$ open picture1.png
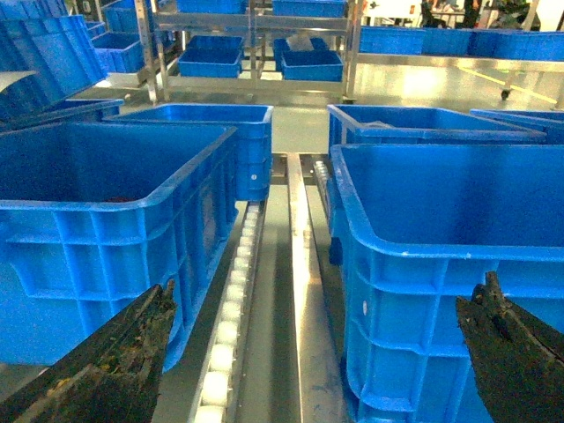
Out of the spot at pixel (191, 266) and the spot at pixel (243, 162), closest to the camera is the spot at pixel (191, 266).
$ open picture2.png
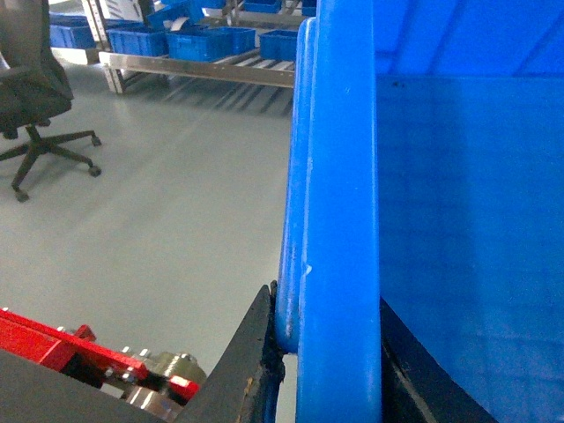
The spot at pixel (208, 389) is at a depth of 6.7 cm.
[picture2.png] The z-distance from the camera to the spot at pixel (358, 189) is 7.7 cm.
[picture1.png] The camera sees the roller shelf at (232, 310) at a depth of 42.0 cm.
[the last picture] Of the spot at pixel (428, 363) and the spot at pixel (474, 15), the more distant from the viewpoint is the spot at pixel (474, 15).
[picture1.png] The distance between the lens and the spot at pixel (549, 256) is 19.8 cm.
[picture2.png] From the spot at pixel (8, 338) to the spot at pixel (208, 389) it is 48.3 cm.
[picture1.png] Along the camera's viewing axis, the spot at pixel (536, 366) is 7.3 cm out.
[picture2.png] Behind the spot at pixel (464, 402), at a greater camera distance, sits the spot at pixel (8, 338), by 35.3 cm.
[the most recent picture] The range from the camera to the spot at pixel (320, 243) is 7.4 cm.
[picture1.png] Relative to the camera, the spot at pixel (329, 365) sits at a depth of 31.1 cm.
